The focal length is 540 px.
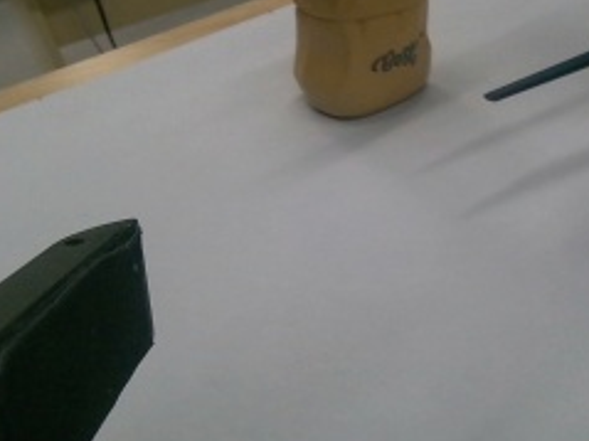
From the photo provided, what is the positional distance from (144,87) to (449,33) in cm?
22.8

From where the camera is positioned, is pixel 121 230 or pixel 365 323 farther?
pixel 365 323

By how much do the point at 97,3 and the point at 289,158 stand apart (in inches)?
54.76

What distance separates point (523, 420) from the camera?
6.47 inches

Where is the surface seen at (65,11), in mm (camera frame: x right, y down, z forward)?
(-594, -549, 1487)

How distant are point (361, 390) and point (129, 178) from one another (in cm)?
19.0

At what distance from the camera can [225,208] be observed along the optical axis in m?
0.28

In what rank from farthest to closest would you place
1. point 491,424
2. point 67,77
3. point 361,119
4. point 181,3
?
1. point 181,3
2. point 67,77
3. point 361,119
4. point 491,424

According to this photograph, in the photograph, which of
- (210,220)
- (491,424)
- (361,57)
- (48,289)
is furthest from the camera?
(361,57)

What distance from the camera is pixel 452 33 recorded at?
0.39 meters

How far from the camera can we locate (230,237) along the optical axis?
258 mm

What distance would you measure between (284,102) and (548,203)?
0.593 ft

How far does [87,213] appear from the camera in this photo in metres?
0.29

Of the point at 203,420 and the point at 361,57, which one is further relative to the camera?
the point at 361,57

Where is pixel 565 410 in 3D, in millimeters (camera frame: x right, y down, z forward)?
(88, 62, 164)

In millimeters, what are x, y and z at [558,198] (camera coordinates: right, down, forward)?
(124, -11, 239)

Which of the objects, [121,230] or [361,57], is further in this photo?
[361,57]

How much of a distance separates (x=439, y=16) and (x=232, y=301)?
0.31 metres

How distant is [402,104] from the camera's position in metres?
0.32

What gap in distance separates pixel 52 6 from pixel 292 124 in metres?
1.39

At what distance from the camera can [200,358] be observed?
0.21m

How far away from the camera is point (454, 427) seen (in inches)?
6.58

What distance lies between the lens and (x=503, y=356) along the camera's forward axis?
0.18 metres
